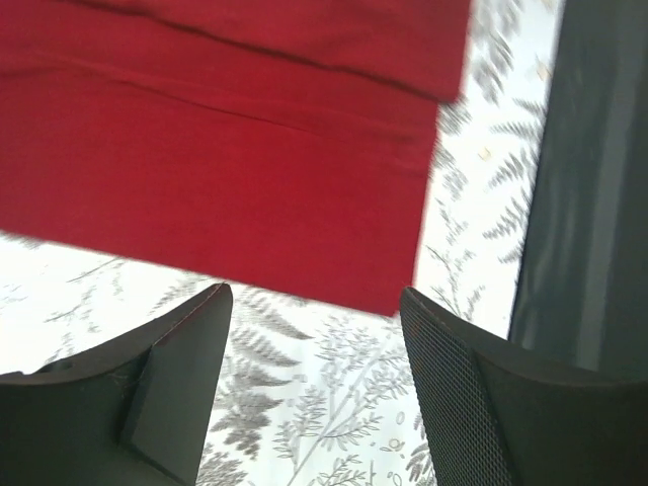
Prompt: what is distance of point 490,137 to the camera
Report lengths in inches.
Response: Point 490,137 sits about 10.5 inches away.

Prompt: Please report the distance between the lens and point 388,72. Report lengths in inches.
Response: Roughly 10.3 inches.

Prompt: Point 199,221 closer than 4.3 inches to the lens? (yes/no)
Response: No

Prompt: Point 564,242 — depth (inches)?
Response: Roughly 10.6 inches.

Prompt: If I'm looking through this camera, how far away is point 337,413 (inches)?
Response: Roughly 9.9 inches from the viewpoint.

Prompt: How much distance lies between point 337,413 and point 248,341, point to point (inches)?
Response: I get 2.9 inches.

Prompt: How far is point 248,341 from where the picture was taken (inches)?
Response: 9.8 inches or so.

